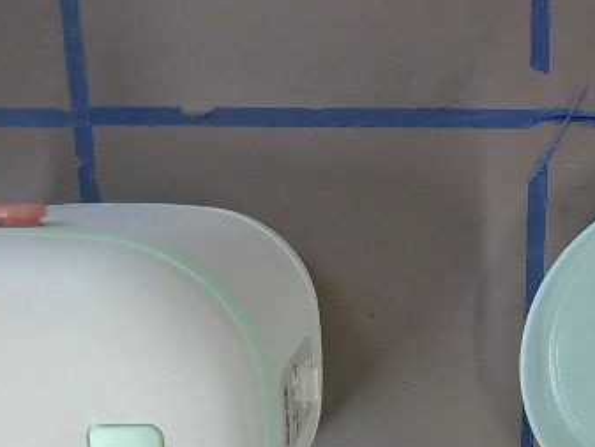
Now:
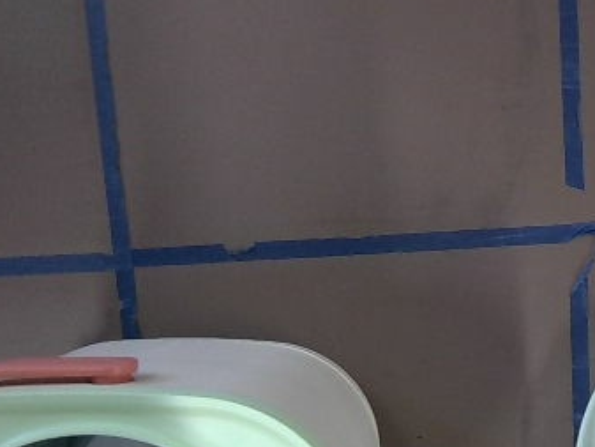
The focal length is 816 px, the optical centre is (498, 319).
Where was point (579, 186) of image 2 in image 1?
[545, 70]
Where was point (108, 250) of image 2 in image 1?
[66, 105]
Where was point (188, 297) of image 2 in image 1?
[144, 160]
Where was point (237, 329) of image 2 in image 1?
[193, 196]
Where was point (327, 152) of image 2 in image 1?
[288, 18]
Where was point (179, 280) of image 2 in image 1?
[136, 141]
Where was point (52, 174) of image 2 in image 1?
[11, 24]
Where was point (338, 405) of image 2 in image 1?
[279, 271]
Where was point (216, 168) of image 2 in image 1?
[175, 28]
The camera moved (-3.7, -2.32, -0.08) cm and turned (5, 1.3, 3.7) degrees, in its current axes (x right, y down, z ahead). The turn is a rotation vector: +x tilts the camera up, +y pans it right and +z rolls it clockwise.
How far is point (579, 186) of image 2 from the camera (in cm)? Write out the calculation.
Match in image 1: (545, 70)
Lens distortion: small
Without the rotation = (545, 70) rotated by (-5, -1.3, -3.7) degrees = (512, 144)
Parallax in x = 512 - 579 = -67 px
Pixels from centre = 512 - 498 = 14 px
Depth = (focal length · move right - pixels from centre · move ahead) / parallax = (816 · (-3.7) - 14 · (-0.08)) / (-67) = (-3019.2 - (-1.12)) / (-67) = -3018.08 / (-67) = 45.0 cm
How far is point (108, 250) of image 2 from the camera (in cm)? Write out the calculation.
Match in image 1: (66, 105)
Lens distortion: small
Without the rotation = (66, 105) rotated by (-5, -1.3, -3.7) degrees = (39, 206)
Parallax in x = 39 - 108 = -69 px
Pixels from centre = 39 - 498 = -459 px
Depth = (focal length · move right - pixels from centre · move ahead) / parallax = (816 · (-3.7) - (-459) · (-0.08)) / (-69) = (-3019.2 - 36.72) / (-69) = -3055.92 / (-69) = 44.3 cm
